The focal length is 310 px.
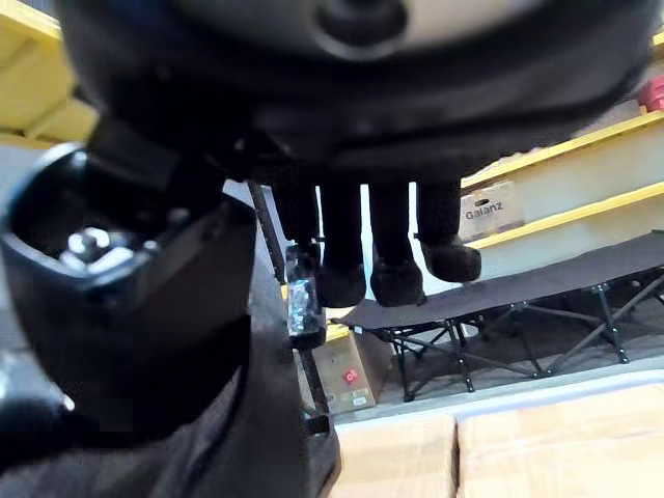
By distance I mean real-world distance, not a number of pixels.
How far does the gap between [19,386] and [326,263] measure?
3.12 inches

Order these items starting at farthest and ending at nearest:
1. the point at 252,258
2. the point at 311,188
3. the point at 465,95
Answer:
the point at 311,188
the point at 252,258
the point at 465,95

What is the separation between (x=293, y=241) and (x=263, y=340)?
0.04 m

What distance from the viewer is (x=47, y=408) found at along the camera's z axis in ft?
0.20

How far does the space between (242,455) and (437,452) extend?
13.82 inches

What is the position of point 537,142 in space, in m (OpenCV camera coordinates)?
(0.039, -0.022, 0.061)

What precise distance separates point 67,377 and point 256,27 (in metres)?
0.06

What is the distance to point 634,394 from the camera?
1.149ft

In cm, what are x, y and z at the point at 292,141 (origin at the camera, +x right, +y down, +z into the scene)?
(-0.9, -2.1, 5.7)

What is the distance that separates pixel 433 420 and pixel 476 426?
0.06m

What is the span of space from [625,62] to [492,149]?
0.02 m

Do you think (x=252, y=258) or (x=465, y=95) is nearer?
(x=465, y=95)

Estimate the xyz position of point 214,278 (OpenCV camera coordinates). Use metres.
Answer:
(-0.026, 0.005, 0.065)

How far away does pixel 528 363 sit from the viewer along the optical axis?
1573mm

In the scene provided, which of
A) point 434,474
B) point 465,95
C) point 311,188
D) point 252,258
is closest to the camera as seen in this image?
point 465,95

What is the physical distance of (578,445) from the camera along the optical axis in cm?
29.8

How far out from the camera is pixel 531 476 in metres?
0.28

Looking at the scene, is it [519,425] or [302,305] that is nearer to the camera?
[302,305]

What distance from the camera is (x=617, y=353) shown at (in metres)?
1.40

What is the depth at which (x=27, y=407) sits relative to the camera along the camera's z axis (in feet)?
0.21

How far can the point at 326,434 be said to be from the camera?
42.4 centimetres

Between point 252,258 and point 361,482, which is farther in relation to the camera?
point 361,482

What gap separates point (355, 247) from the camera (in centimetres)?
10.5
